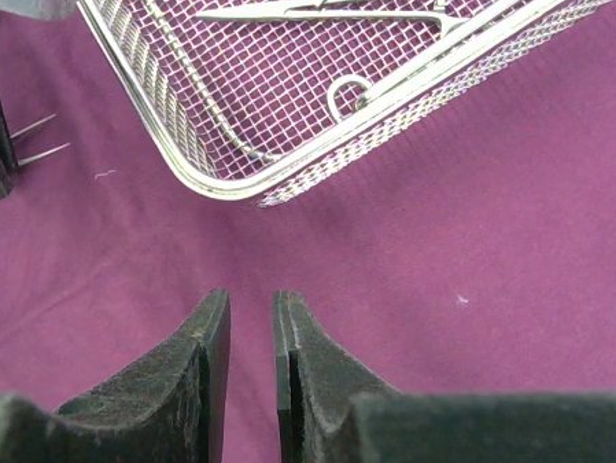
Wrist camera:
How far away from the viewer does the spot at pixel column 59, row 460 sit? About 37 mm from the camera.
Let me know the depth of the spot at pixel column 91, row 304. I'd estimate 253 mm.
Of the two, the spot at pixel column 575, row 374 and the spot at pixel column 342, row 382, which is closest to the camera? The spot at pixel column 342, row 382 is closer.
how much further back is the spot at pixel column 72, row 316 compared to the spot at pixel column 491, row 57 That's about 52 mm.
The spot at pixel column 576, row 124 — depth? Approximately 238 mm.
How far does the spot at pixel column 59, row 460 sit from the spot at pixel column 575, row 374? Straight line: 232 mm.
